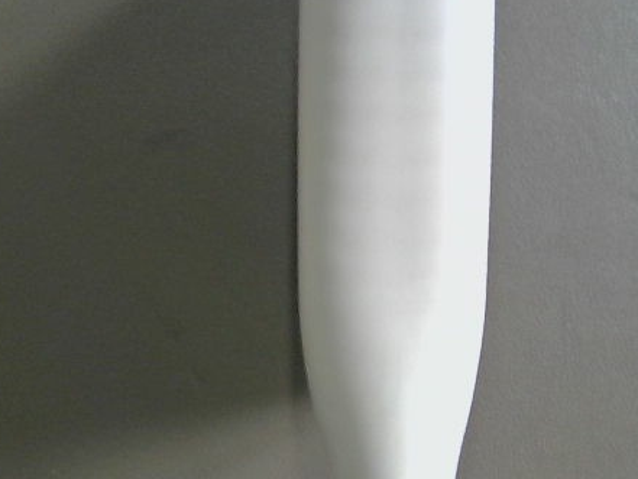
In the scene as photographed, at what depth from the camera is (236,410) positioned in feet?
0.669

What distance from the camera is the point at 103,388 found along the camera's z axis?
0.205 metres

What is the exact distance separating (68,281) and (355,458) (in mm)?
124

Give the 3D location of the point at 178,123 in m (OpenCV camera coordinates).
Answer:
(-0.042, -0.035, 0.201)

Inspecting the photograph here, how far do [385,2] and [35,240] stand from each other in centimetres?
13.8

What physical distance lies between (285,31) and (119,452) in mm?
137

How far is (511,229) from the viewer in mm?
199

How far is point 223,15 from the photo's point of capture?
19.9 centimetres

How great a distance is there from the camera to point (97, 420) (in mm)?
206

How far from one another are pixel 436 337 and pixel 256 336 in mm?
97

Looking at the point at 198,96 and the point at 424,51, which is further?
the point at 198,96

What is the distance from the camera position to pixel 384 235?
0.114 metres

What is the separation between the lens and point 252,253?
0.662 ft

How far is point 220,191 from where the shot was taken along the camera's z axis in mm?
201

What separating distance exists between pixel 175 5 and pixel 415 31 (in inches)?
4.27

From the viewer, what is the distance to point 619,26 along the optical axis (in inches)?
7.68

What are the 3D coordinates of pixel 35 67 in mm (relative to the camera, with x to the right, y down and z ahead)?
(-85, -52, 202)

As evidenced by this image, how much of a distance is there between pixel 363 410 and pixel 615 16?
147 millimetres

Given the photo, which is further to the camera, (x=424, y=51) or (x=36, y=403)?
(x=36, y=403)

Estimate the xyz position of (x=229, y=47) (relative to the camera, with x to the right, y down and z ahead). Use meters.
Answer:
(-0.027, -0.057, 0.199)
